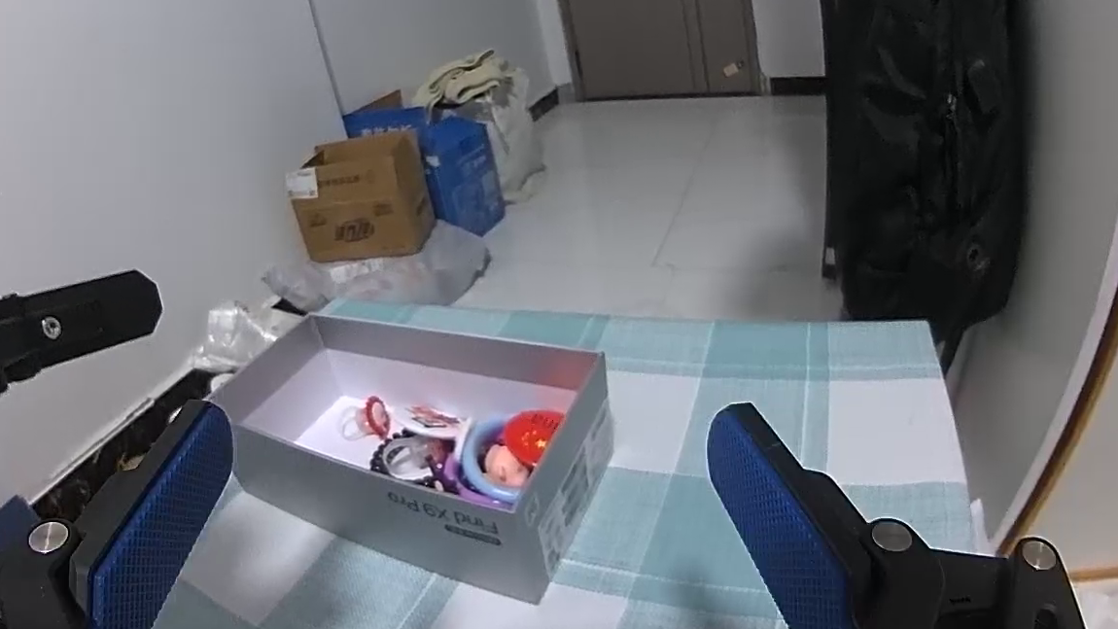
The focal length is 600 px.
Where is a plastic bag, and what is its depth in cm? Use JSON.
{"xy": [433, 278], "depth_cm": 121.9}
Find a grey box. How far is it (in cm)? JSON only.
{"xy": [324, 361], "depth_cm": 35.1}
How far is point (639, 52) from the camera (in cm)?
241.0
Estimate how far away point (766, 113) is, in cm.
201.6
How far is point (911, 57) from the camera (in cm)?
33.0
